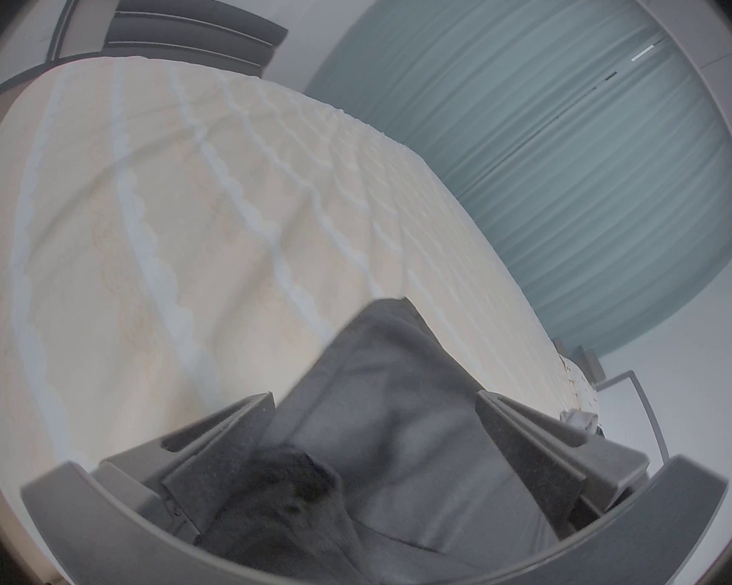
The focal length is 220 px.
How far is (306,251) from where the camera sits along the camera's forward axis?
0.170 metres

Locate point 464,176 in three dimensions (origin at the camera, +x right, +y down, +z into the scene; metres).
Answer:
(0.679, -0.809, 1.332)

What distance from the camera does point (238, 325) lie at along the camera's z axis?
109 millimetres

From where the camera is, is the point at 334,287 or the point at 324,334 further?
the point at 334,287

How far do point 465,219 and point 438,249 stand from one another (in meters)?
0.606

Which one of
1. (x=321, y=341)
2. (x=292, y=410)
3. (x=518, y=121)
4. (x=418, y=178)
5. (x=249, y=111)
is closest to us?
(x=292, y=410)

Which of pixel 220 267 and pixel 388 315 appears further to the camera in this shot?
pixel 388 315

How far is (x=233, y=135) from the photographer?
18.2cm

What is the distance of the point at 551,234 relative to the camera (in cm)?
117.1

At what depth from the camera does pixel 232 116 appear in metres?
0.193

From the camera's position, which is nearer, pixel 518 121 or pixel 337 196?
pixel 337 196

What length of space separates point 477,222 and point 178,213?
5.408ft

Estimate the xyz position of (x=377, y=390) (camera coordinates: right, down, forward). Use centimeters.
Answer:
(0.8, 6.5, 13.8)

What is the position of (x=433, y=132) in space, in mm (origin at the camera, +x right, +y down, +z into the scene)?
(474, -1139, 1300)

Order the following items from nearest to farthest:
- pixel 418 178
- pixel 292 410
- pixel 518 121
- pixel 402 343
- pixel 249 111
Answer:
pixel 292 410
pixel 402 343
pixel 249 111
pixel 418 178
pixel 518 121

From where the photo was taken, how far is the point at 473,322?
322 mm

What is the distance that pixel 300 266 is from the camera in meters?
0.159

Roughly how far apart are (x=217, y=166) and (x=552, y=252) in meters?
1.773

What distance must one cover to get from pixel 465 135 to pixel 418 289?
155.5 cm

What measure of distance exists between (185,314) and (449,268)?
1.205 ft

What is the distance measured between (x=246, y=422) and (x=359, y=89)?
7.204ft

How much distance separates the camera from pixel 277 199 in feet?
0.572

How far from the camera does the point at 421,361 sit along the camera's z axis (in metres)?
0.171
